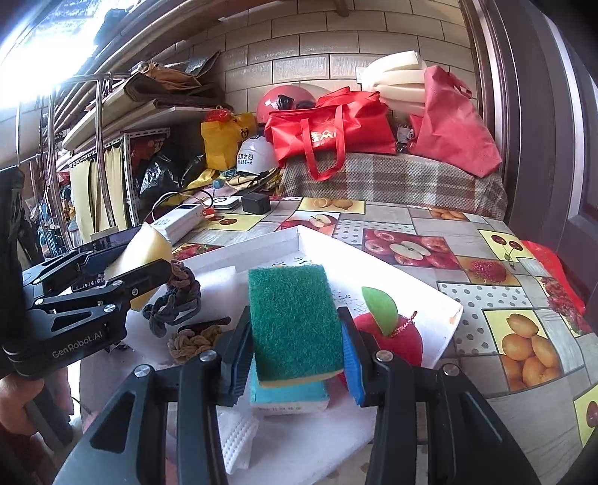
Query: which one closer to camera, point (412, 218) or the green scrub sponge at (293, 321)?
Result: the green scrub sponge at (293, 321)
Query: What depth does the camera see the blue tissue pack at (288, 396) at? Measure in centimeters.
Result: 12.3 centimeters
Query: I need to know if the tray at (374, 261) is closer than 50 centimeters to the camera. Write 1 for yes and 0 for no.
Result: 1
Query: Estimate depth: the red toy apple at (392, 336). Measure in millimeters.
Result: 140 millimeters
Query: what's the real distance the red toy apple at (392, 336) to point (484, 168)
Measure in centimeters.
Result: 60.7 centimeters
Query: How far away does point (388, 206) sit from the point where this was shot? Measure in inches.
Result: 20.3 inches
